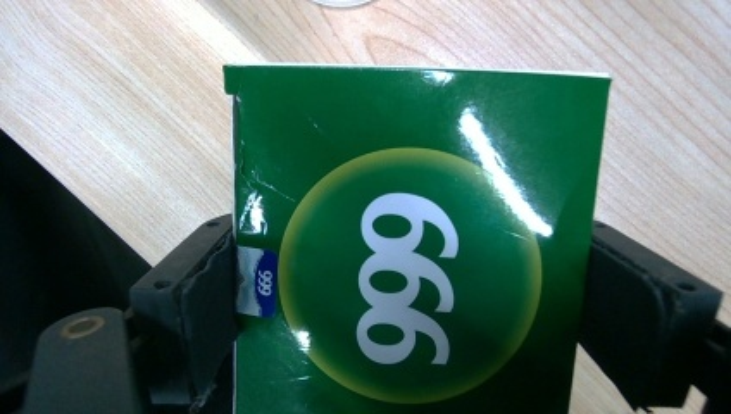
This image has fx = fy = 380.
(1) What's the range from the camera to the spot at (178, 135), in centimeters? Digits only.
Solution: 15.6
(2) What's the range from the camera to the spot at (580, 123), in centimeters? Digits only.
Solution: 7.0
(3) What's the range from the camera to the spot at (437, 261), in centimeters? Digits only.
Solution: 7.6
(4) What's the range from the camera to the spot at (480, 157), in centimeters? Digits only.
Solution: 7.2
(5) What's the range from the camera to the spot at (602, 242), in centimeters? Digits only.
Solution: 7.5
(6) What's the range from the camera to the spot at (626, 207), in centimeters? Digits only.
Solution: 14.4
